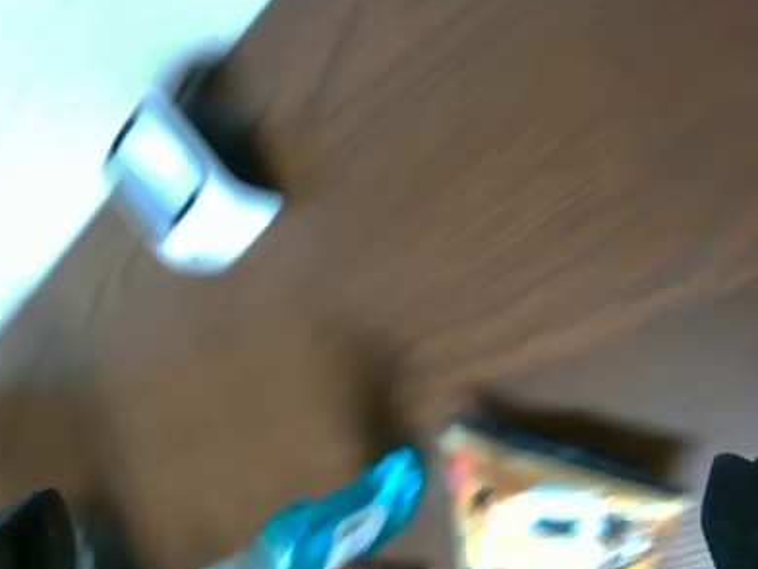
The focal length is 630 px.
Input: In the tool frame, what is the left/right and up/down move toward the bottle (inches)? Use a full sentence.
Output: Lining up the fingers on the bottle means moving them 1.0 inches left and 8.3 inches down.
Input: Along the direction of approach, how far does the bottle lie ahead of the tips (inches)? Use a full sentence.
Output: Along the gripper's pointing direction, the bottle lies ahead of the fingertips by 8.1 inches.
